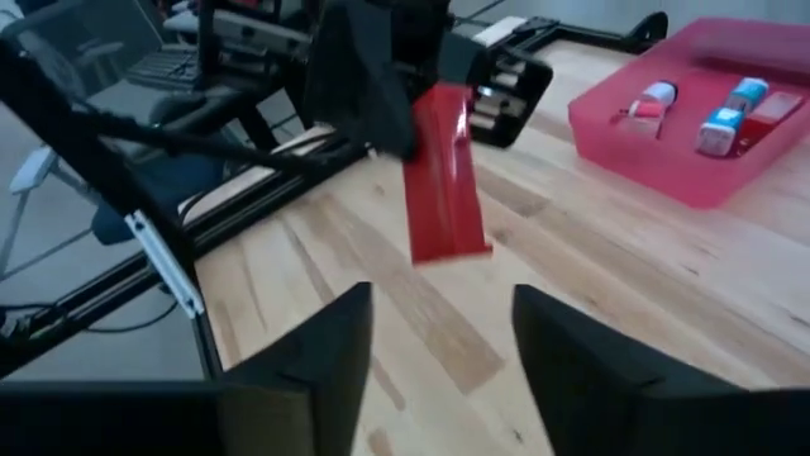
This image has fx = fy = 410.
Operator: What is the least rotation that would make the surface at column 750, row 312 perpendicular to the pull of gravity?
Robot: 0°
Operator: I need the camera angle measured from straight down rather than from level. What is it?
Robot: 48°
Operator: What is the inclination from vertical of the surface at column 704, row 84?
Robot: 90°
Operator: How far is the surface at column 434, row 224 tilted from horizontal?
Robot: 50°
